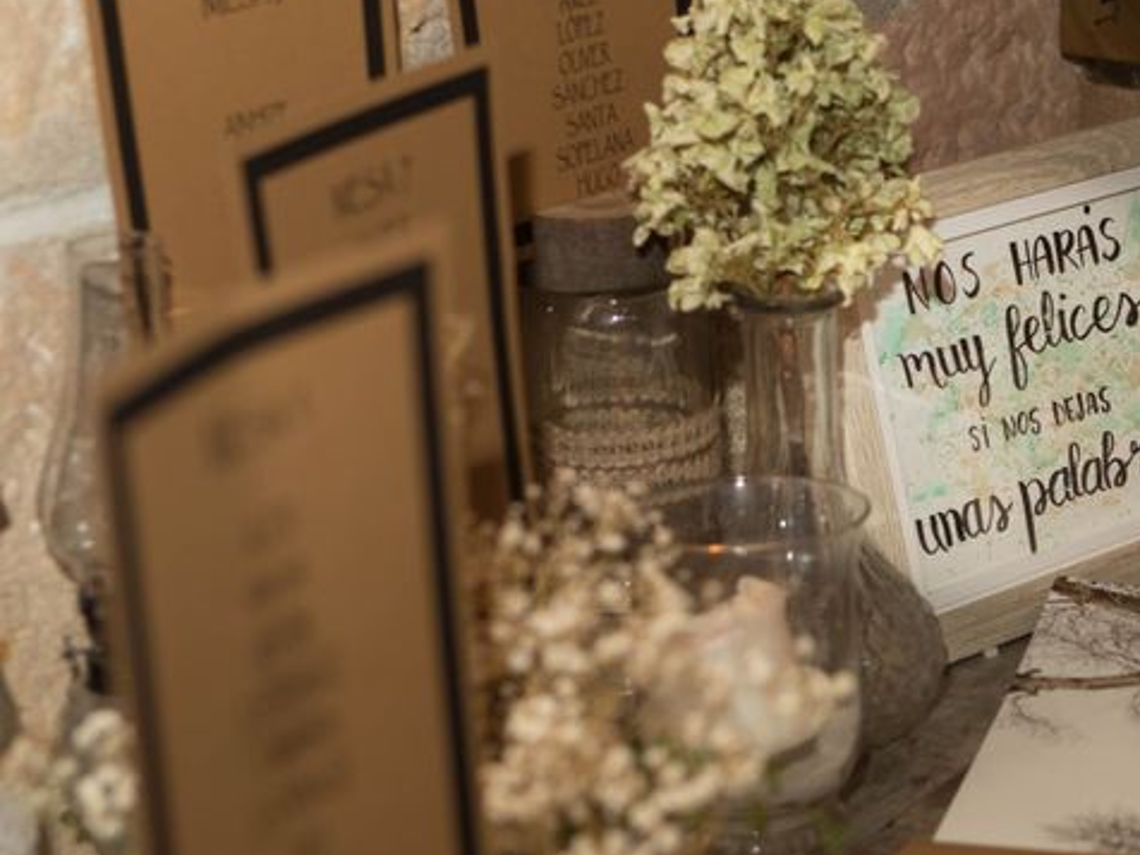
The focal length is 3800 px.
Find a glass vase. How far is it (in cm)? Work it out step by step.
Location: (815, 451)
Edges: (758, 298), (916, 724)
Size in the image = √((916 − 758)² + (724 − 298)²) = 454 px
Real size ≈ 18.0 cm
Distance = focal length × real size ÷ size in the image = 3800 × 18.0 ÷ 454 = 150.7 cm
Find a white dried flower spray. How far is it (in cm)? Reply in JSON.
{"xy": [779, 147], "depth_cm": 143.6}
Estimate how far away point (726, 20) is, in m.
1.431
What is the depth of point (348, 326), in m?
1.117
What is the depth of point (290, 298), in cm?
109.8
